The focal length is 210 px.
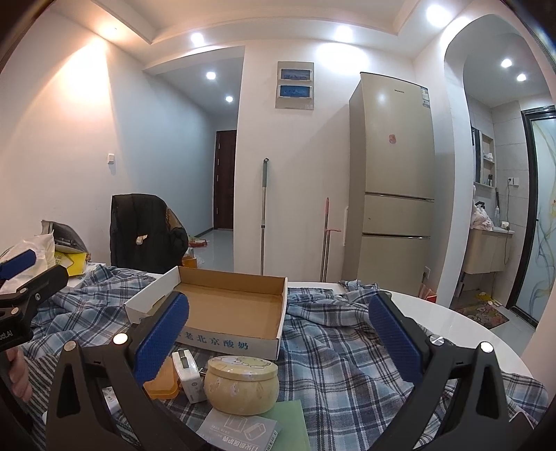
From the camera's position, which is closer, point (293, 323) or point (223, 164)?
point (293, 323)

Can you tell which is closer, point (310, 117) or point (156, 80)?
point (310, 117)

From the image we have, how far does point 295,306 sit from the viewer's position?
1.244 ft

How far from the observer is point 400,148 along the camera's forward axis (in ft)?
3.573

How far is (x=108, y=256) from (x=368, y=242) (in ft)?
7.423

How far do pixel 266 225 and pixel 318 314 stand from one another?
1.432 m

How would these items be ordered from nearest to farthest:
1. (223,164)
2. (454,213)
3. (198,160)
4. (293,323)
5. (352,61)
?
(293,323) → (454,213) → (352,61) → (198,160) → (223,164)

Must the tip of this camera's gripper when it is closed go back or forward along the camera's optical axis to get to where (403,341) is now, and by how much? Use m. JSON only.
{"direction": "back", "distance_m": 0.065}

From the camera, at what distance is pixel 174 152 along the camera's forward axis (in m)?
2.745

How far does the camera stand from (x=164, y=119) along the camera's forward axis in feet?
7.578

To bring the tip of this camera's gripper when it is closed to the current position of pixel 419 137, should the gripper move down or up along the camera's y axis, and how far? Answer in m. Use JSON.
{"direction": "up", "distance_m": 0.646}

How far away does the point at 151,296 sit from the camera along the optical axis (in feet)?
1.057

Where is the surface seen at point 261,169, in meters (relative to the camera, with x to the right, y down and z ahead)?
(-0.132, -0.511, 1.690)

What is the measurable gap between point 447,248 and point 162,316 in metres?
1.775

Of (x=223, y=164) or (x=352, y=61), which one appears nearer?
(x=352, y=61)

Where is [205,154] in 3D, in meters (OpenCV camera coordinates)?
(-1.404, -1.505, 3.830)

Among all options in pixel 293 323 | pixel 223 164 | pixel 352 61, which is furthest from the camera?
pixel 223 164

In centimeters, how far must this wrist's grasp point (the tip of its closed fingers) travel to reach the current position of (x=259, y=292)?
29.8

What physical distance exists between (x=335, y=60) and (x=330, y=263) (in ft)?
6.086

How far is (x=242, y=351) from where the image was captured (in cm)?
23.9

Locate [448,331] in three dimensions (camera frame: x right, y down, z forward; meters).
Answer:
(0.317, 0.186, 0.267)

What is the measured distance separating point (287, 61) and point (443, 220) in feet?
6.182

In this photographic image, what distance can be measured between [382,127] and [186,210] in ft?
10.215

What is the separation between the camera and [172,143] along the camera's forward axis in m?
2.647

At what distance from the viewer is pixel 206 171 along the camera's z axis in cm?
401.0

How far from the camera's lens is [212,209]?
4453mm

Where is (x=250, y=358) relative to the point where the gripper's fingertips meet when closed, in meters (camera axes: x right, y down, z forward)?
(-0.030, 0.098, 0.066)
